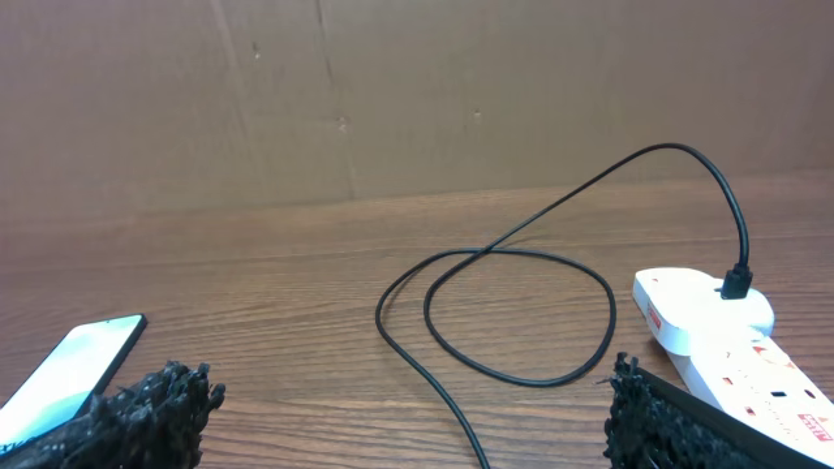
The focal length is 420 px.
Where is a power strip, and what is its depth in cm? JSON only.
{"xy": [743, 377], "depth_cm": 26.5}
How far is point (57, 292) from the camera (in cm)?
51.7
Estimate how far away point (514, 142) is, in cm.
59.3
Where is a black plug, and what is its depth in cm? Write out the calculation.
Pixel: (739, 275)
Edge pixels: (731, 299), (743, 265)
Apparent size = √((743 − 731)² + (299 − 265)²) = 36 px
True size ≈ 2.3 cm
Distance = focal length × true size ÷ apparent size = 420 × 2.3 ÷ 36 = 26.8 cm
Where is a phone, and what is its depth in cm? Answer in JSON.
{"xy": [76, 370], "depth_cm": 37.3}
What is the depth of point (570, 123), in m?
0.572
